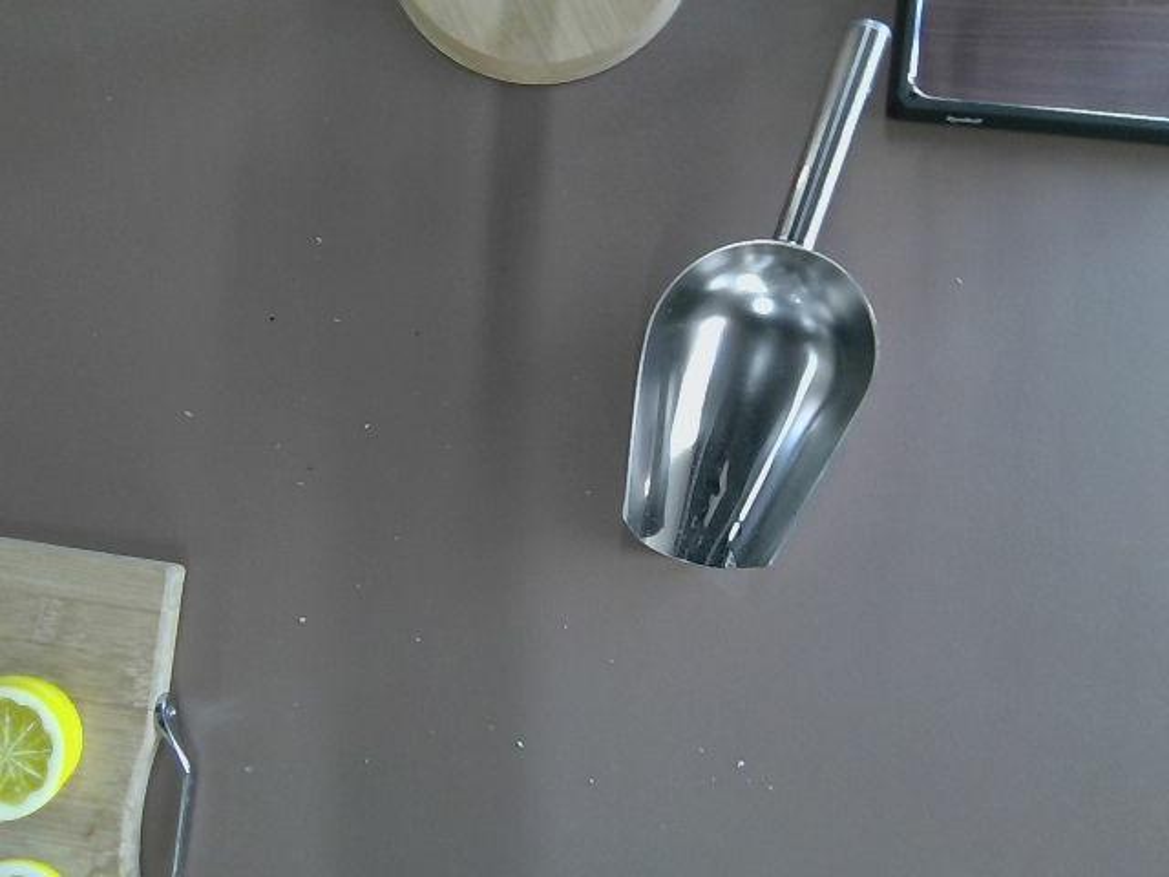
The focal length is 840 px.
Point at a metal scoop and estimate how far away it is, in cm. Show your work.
Position in the image: (749, 430)
Edges: (707, 254), (875, 342)
Size in pixels = sqrt((875 - 707)^2 + (342 - 254)^2) = 190 px
Real size ≈ 7.9 cm
Distance from the camera = focal length * real size / size in pixels = 840 * 7.9 / 190 = 34.9 cm
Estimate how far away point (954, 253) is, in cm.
39.6
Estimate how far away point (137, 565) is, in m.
0.387
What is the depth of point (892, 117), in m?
0.398
